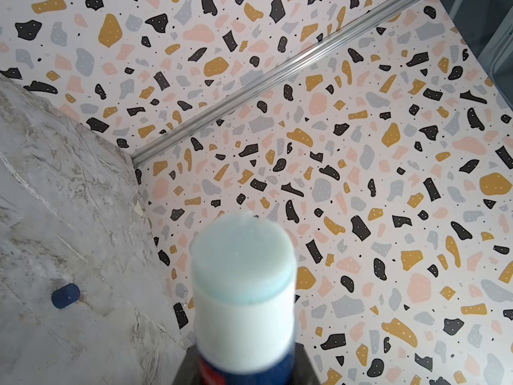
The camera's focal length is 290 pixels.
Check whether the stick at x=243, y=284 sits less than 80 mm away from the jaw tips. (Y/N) Y
